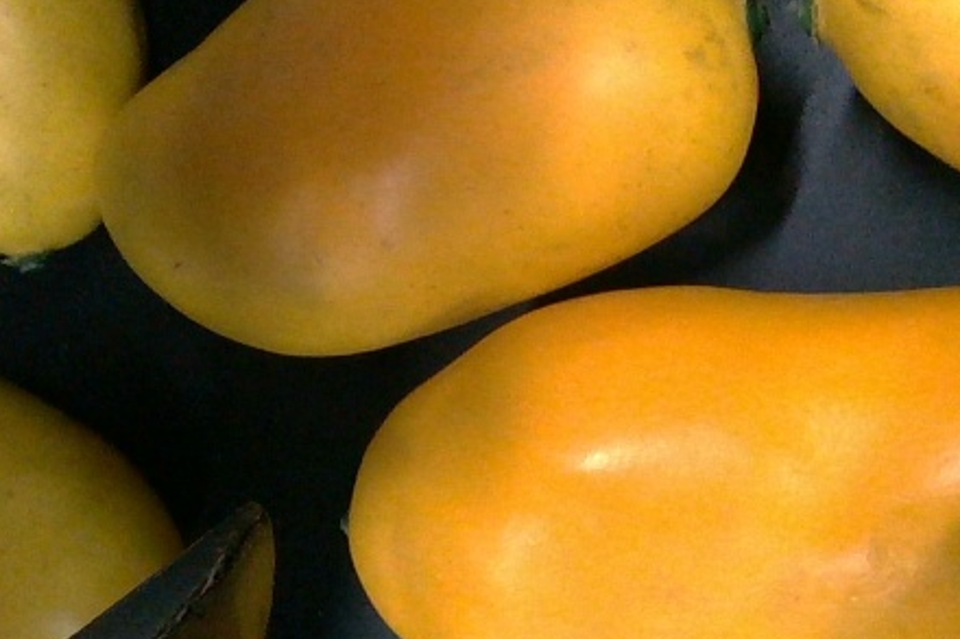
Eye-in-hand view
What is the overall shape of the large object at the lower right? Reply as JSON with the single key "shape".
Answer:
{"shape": "rounded and elongated"}
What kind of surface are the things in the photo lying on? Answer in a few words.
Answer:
a plain, dark surface
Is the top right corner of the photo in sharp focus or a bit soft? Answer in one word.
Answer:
soft
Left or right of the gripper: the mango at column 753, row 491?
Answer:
Right
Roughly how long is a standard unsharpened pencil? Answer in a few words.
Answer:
about 19 centimetres
